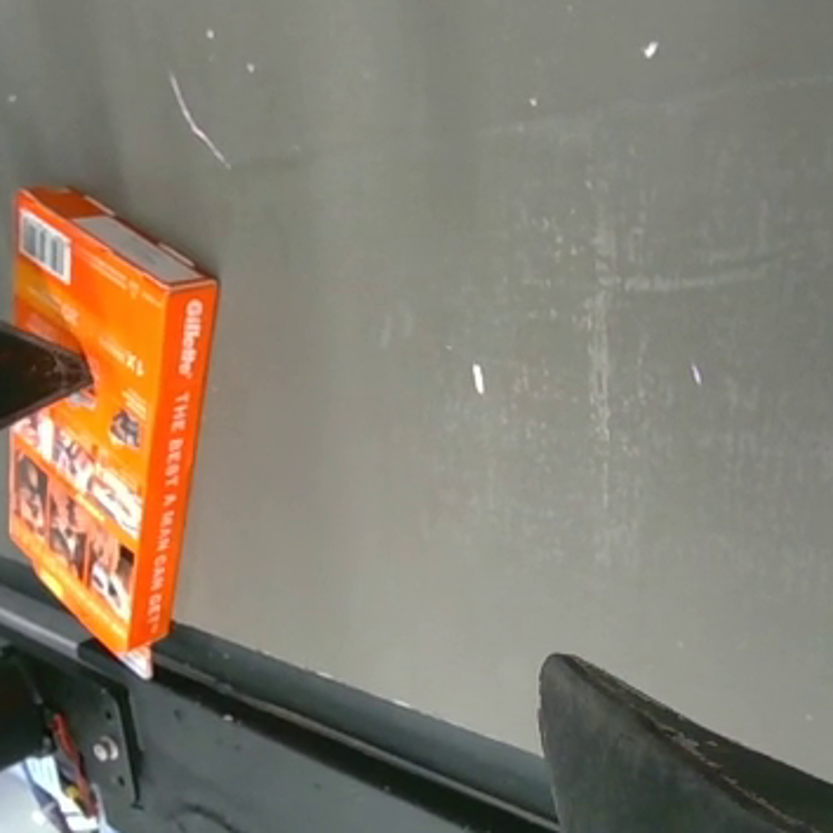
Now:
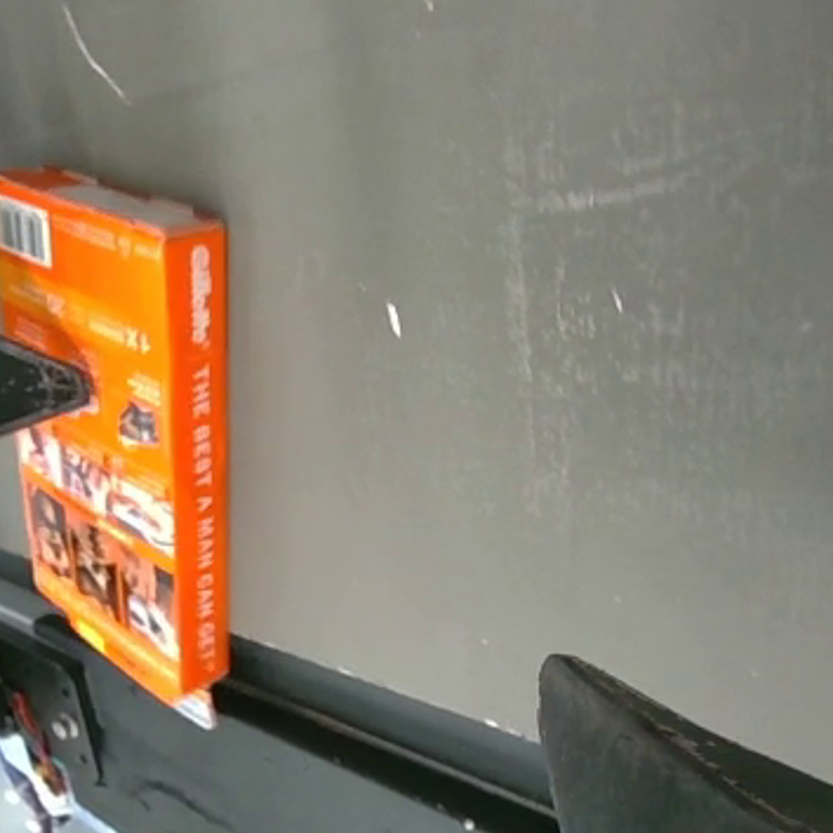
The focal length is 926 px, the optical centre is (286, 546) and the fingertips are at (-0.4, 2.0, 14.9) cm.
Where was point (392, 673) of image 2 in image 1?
[449, 707]
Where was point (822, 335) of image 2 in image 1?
out of view
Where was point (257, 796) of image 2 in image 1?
[301, 822]
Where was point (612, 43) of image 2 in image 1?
[705, 149]
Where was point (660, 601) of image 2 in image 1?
[721, 646]
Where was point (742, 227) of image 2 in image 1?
[817, 316]
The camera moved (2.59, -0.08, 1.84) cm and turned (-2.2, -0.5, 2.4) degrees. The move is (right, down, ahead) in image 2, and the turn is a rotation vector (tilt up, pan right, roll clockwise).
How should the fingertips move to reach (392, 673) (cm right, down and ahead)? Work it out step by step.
In image 1: (449, 707)
Lens distortion: small
Corrected for the turn = (449, 707) rotated by (2.2, 0.5, -2.4) degrees = (462, 664)
Disparity in x = 462 - 392 = 70 px
Pixels from centre = 462 - 286 = 176 px
Depth = (focal length * move right - pixels from centre * move ahead) / disparity = (926 * 2.59 - 176 * 1.84) / 70 = (2398.34 - 323.84) / 70 = 2074.5 / 70 = 29.6 cm
Right of the camera = (x - centre x) * depth / focal length = (392 - 286) * 29.6 / 926 = 3.4 cm
Down from the camera = (y - centre y) * depth / focal length = (673 - 546) * 29.6 / 926 = 4.1 cm
From the fingertips = (right, down, depth) - fingertips = (3.4, 4.1, 29.6) - (-0.4, 2.0, 14.9) = (3.8, 2.1, 14.7) cm
If I closed now, would that point be between the fingertips? no
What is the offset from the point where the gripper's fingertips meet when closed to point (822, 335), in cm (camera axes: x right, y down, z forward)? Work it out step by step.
In image 1: out of view, so can't triangulate
Depth ≈ 16.8 cm
Right of the camera = (x - centre x) * depth / focal length = (822 - 286) * 16.8 / 926 = 9.7 cm
Down from the camera = (y - centre y) * depth / focal length = (335 - 546) * 16.8 / 926 = -3.8 cm
From the fingertips = (right, down, depth) - fingertips = (9.7, -3.8, 16.8) - (-0.4, 2.0, 14.9) = (10.1, -5.8, 1.9) cm
If I closed now, would that point be between the fingertips? no
